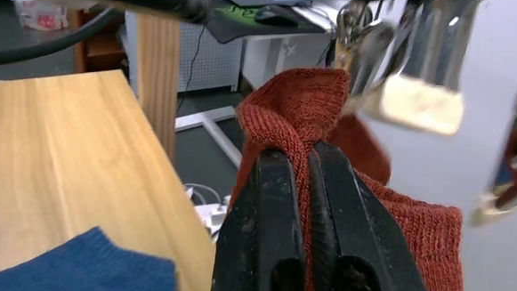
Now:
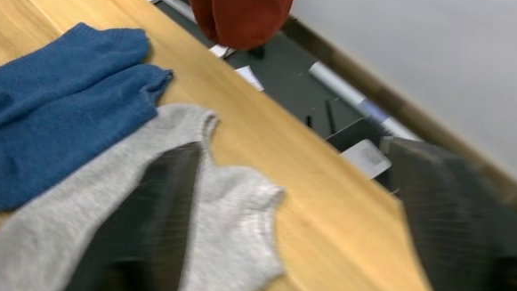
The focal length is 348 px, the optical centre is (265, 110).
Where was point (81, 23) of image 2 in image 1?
[98, 228]
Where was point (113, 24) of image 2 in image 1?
[138, 235]
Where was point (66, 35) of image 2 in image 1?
[71, 243]
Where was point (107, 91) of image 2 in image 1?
out of view
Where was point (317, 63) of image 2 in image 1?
hidden
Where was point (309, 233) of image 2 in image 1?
out of view
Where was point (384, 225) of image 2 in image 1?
out of view
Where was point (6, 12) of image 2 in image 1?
[18, 179]
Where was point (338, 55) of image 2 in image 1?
hidden
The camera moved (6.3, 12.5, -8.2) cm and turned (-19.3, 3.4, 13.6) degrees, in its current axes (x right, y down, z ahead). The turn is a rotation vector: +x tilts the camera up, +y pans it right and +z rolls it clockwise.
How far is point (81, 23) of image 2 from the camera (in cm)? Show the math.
Match in image 1: (98, 228)
Lens distortion: small
Corrected for the turn = (98, 228) rotated by (19.3, -3.4, -13.6) degrees = (103, 145)
Shift in y = 145 - 23 = 122 px
Pixels from centre = 145 - 110 = 35 px
Depth = (focal length * move down - pixels from centre * move ahead) / shift = (348 * 12.5 - 35 * (-8.2)) / 122 = (4350 - (-287)) / 122 = 4637 / 122 = 38.0 cm
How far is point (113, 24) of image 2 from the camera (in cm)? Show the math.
Match in image 1: (138, 235)
Lens distortion: small
Corrected for the turn = (138, 235) rotated by (19.3, -3.4, -13.6) degrees = (142, 142)
Shift in y = 142 - 24 = 118 px
Pixels from centre = 142 - 110 = 32 px
Depth = (focal length * move down - pixels from centre * move ahead) / shift = (348 * 12.5 - 32 * (-8.2)) / 118 = (4350 - (-262.4)) / 118 = 4612.4 / 118 = 39.1 cm
